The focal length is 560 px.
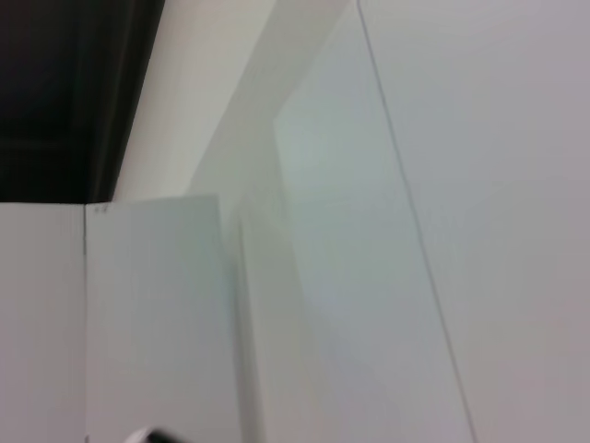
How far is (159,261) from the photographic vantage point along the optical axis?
1519 millimetres

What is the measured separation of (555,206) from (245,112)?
35.22 inches

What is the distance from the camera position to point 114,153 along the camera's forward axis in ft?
11.031

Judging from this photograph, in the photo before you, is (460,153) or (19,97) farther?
(19,97)

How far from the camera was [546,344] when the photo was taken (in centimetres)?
56.6

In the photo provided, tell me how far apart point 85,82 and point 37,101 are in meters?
0.664

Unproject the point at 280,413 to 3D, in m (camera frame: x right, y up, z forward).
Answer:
(-0.043, -0.393, 1.163)

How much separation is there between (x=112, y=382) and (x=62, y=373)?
120mm

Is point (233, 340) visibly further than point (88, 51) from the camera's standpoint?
No

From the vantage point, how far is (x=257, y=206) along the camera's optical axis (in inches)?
49.76

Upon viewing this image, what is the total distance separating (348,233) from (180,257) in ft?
2.486

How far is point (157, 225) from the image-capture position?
5.128 ft

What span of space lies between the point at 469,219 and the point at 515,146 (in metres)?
0.103

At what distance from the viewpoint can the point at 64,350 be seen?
1387mm

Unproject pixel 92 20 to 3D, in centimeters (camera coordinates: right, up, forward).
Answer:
(-117.7, 114.1, 318.0)

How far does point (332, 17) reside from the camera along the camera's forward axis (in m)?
0.919

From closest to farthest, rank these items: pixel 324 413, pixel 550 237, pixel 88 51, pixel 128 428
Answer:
1. pixel 550 237
2. pixel 324 413
3. pixel 128 428
4. pixel 88 51

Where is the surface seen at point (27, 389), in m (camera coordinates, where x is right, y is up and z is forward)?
(-0.647, -0.392, 1.331)

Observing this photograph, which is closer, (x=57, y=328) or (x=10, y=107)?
(x=57, y=328)

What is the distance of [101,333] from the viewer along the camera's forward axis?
55.92 inches

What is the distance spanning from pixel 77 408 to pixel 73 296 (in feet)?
0.912

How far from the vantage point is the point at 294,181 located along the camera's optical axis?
42.22 inches

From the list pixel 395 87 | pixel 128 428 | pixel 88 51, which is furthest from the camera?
pixel 88 51
